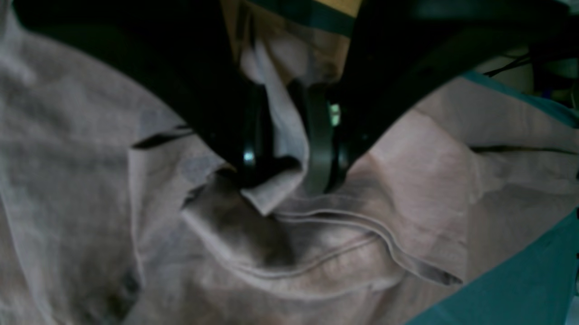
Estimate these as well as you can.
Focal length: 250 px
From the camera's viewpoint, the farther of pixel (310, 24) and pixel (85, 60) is pixel (310, 24).
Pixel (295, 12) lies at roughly 5.1 inches from the camera.
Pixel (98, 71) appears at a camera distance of 3.6 inches.
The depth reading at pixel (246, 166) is 3.6 inches.
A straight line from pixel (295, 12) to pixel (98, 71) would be 3.8 inches long.
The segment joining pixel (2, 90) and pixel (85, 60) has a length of 1.0 inches.
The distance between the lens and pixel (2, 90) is 3.1 inches.
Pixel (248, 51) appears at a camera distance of 3.9 inches.
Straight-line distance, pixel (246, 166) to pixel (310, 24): 3.6 inches.
